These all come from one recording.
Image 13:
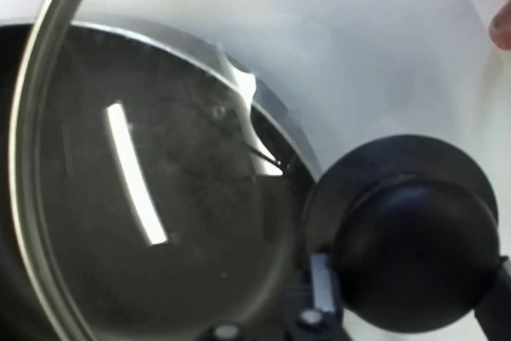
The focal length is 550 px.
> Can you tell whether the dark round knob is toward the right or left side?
right
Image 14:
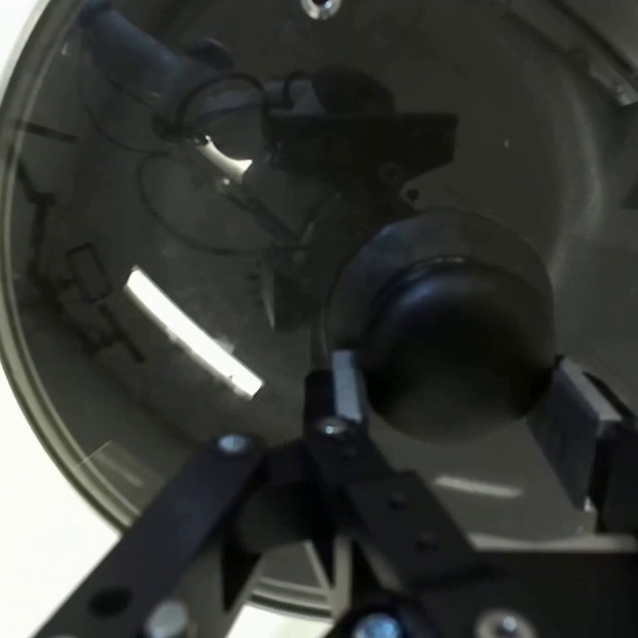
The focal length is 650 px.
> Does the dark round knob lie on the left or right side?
right
